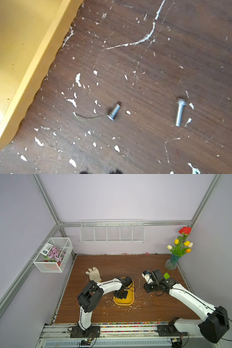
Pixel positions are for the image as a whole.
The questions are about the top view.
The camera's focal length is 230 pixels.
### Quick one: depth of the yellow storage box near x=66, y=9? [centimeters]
The camera is 17.6 cm from the yellow storage box near x=66, y=9.

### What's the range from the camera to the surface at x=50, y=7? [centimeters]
It's roughly 22.9 cm from the lens.

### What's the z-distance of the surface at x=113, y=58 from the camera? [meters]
It's 0.231 m away.

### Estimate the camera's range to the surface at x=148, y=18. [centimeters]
Its depth is about 22.7 cm.

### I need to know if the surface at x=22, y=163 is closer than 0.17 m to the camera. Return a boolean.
false

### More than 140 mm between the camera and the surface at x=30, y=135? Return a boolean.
true

